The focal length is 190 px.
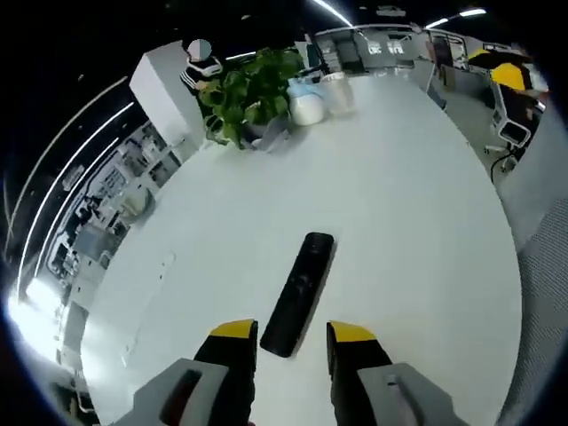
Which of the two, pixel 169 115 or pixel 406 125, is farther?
pixel 169 115

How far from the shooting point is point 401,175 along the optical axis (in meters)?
0.281

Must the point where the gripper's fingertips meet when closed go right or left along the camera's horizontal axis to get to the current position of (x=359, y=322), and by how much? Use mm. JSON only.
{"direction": "right", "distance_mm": 74}

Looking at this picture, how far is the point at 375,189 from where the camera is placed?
0.924 feet

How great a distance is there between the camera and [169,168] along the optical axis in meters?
2.156

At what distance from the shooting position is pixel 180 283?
0.294 metres

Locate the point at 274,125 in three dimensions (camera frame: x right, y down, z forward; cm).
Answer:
(-4.7, -25.6, 42.2)

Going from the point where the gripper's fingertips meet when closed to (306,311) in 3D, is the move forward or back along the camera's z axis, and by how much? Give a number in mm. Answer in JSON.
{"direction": "forward", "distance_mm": 71}

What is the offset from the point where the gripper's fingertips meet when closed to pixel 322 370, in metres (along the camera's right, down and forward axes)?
(0.033, 0.099, 0.027)

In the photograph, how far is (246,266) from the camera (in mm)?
271

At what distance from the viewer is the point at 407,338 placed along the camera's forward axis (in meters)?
0.141

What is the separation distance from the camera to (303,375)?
0.152 metres

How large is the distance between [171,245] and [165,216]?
0.184 meters

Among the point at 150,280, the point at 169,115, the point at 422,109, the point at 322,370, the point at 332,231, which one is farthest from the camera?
the point at 169,115

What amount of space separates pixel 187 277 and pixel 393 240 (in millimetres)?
343

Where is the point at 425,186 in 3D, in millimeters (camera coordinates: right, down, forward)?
(217, -66, 247)

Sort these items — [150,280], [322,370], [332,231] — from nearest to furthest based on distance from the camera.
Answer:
[322,370] → [332,231] → [150,280]

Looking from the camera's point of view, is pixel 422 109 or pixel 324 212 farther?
pixel 422 109

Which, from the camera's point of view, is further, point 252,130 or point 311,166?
point 252,130

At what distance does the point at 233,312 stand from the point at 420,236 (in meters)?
0.270

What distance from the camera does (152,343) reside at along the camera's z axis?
221 mm

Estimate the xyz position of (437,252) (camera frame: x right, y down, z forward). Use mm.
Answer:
(181, 32, 183)

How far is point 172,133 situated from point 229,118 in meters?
2.495

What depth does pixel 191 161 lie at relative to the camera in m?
0.799

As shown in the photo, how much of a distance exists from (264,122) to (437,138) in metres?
0.465

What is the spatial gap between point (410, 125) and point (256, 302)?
54.2 cm

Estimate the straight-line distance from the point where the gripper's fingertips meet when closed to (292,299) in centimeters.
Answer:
8.8
